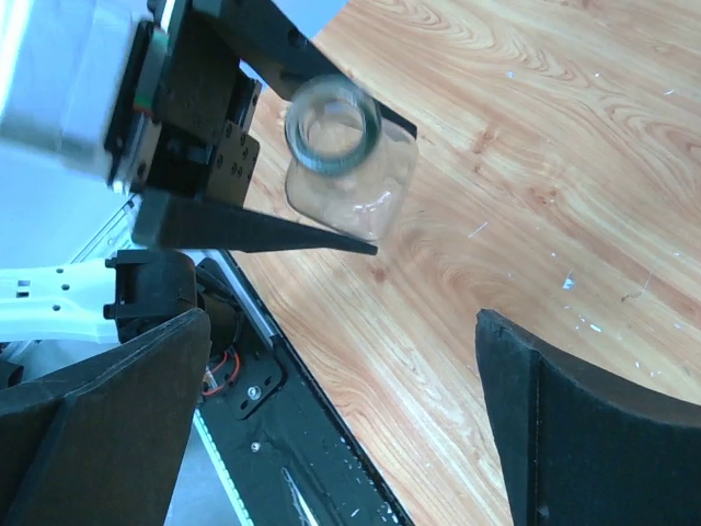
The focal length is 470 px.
- At what distance from the camera does point (36, 36) appear?
- Roughly 111 millimeters.
- Work out how far point (579, 454) is from the camera's viewpoint.
- Approximately 78 millimeters.
- From this vantage point, how far off is point (257, 197)?
- About 590 millimeters from the camera.
- What is the distance between the camera and point (408, 368)?
- Looks like 422 millimeters.
